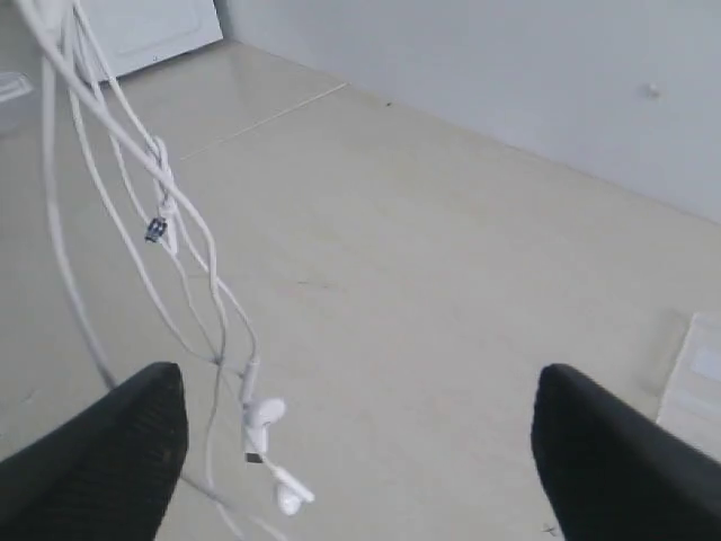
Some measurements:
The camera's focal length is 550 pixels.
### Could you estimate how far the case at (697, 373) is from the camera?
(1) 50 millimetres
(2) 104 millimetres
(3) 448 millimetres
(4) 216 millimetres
3

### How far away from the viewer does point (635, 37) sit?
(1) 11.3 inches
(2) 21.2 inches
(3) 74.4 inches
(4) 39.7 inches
2

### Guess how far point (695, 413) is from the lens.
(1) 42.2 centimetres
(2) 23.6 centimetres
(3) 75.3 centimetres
1

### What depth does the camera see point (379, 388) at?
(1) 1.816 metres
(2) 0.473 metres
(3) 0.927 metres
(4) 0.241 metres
2

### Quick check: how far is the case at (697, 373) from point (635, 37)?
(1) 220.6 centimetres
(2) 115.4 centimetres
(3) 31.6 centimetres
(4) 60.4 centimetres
3

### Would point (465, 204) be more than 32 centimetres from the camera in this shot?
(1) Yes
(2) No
1

